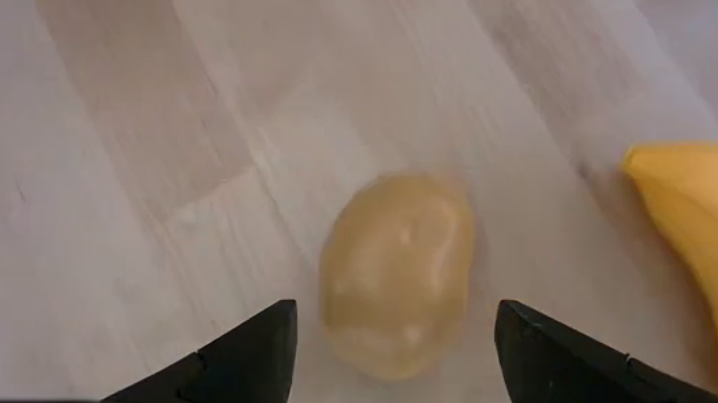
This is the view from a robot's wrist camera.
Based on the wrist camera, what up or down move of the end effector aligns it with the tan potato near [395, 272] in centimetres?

up by 1.2 cm

